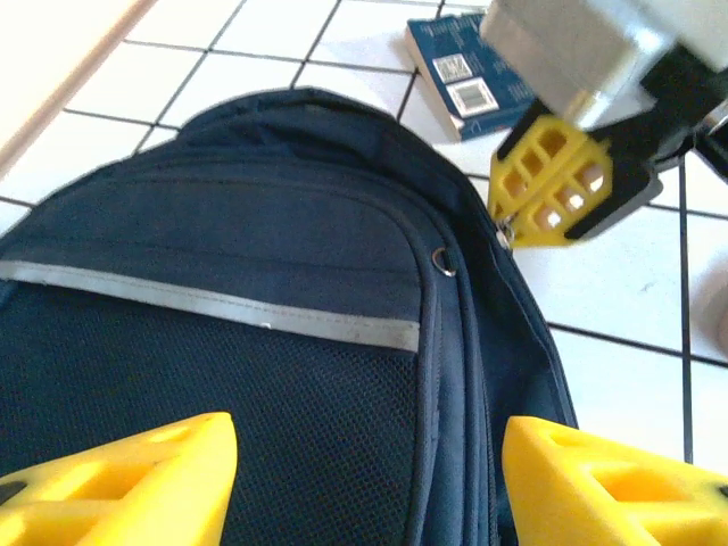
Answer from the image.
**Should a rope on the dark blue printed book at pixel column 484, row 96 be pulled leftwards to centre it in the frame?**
Yes.

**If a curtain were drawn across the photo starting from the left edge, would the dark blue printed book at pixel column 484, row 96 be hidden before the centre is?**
No.

